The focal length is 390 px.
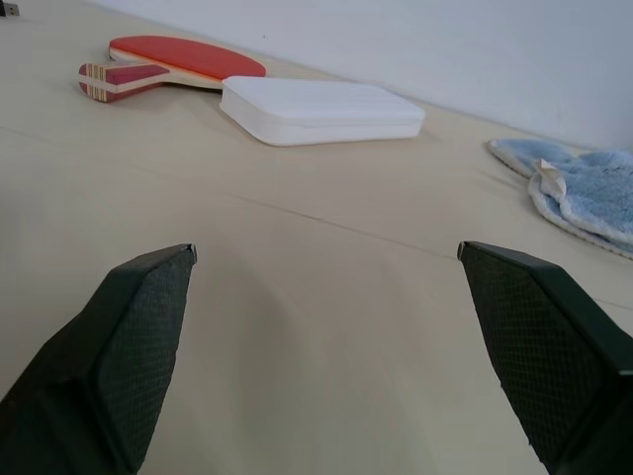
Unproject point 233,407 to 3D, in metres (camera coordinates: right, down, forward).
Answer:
(-0.024, 0.053, 0.118)

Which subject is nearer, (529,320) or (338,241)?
(529,320)

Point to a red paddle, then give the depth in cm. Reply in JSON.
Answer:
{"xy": [167, 60], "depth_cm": 33.8}

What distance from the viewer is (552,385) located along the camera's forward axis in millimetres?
65

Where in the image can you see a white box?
(316,108)

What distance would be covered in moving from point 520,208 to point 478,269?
279 mm

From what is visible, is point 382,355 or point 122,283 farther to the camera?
point 382,355

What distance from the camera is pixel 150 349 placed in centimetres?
7.2

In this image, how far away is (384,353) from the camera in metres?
0.152

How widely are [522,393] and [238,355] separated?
0.092 metres

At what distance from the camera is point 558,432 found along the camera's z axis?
6.4 cm

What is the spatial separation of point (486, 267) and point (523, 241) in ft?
0.726

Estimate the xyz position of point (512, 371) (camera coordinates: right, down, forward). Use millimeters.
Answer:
(40, 27, 77)

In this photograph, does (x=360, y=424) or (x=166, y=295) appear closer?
(x=166, y=295)

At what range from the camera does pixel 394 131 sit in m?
0.387

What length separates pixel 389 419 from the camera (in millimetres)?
130

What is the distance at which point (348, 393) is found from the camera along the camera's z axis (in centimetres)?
13.5

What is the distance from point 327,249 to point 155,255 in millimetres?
131

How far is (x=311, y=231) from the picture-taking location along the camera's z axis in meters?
0.221
